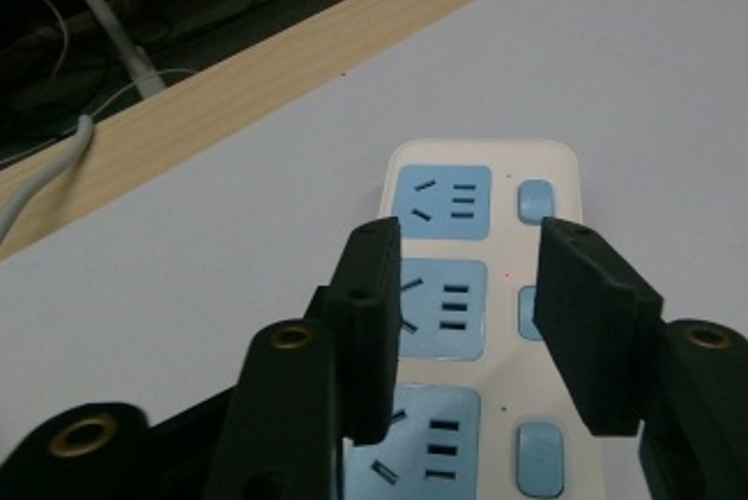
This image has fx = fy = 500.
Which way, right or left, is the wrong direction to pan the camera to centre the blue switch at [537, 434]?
Left.

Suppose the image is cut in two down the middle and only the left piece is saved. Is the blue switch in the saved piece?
No.

